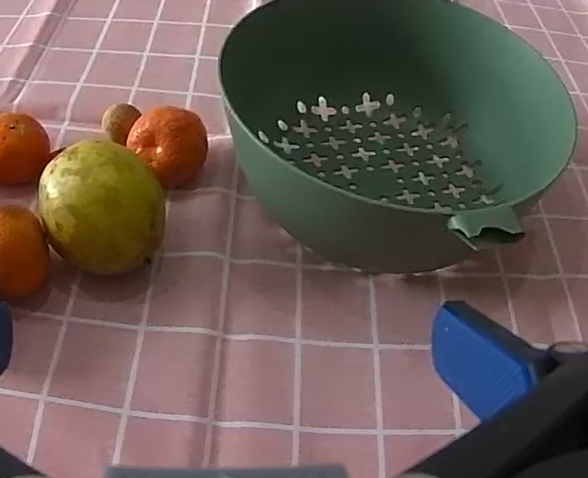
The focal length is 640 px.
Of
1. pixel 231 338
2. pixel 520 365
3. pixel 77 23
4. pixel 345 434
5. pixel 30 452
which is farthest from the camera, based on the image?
pixel 77 23

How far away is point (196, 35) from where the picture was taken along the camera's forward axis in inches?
18.69

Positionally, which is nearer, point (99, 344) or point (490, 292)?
point (99, 344)

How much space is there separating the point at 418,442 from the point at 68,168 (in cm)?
20.6

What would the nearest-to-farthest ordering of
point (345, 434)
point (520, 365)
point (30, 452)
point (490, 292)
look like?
point (520, 365)
point (30, 452)
point (345, 434)
point (490, 292)

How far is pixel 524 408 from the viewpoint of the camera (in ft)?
0.257

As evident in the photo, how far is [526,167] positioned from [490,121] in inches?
1.99

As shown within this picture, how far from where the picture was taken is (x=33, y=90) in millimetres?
411

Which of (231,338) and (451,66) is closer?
(231,338)

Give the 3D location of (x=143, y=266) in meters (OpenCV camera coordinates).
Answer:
(-0.077, 0.015, 0.331)

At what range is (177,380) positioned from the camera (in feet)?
0.958

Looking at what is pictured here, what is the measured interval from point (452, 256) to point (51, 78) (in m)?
0.296

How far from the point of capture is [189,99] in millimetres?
423

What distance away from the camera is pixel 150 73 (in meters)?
0.437

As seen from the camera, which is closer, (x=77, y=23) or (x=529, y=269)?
(x=529, y=269)

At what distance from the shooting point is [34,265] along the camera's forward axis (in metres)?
0.291

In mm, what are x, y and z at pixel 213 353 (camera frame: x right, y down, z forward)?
(-37, 55, 304)

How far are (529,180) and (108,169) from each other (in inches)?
8.75

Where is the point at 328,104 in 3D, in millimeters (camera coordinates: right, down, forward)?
(23, -88, 421)

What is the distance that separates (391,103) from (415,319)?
0.164 m

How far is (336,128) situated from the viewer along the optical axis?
16.28 inches

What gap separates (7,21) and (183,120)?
0.767 feet

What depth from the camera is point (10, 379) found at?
27.9cm
